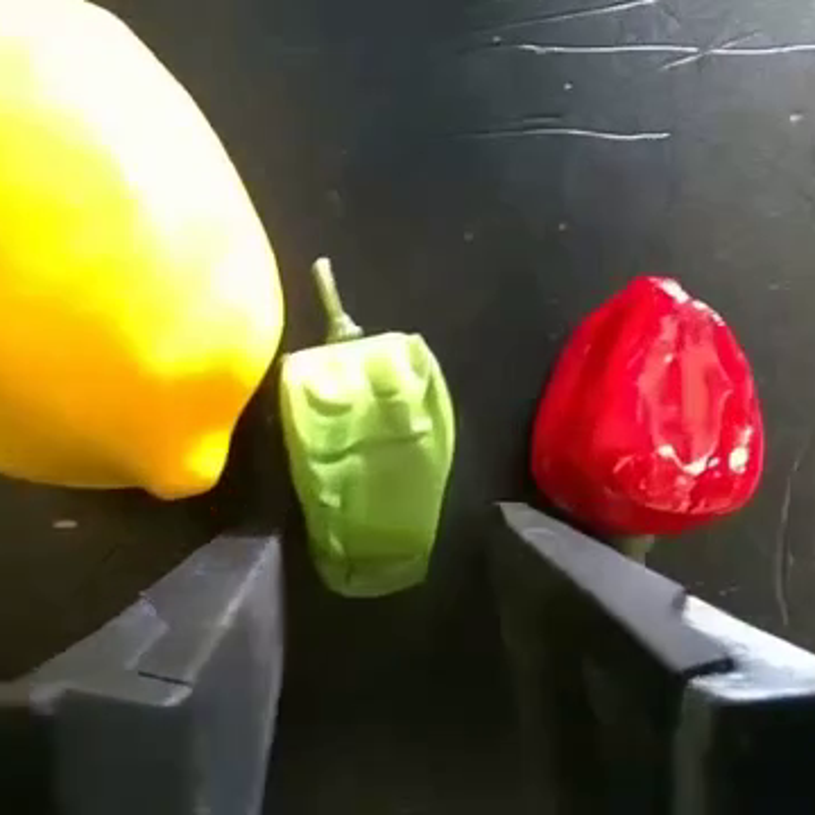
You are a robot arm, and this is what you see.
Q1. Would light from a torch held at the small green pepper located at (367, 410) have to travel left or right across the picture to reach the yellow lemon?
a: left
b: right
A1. a: left

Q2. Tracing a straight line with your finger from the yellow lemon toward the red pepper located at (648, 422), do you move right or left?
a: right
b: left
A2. a: right

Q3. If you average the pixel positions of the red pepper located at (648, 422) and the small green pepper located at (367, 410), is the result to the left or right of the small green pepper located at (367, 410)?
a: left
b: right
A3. b: right

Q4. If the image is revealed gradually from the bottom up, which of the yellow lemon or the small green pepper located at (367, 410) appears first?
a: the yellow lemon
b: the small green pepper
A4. b: the small green pepper

